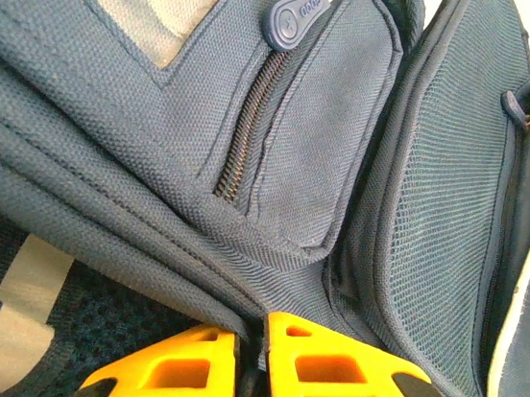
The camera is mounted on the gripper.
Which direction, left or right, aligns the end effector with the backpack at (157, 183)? Left
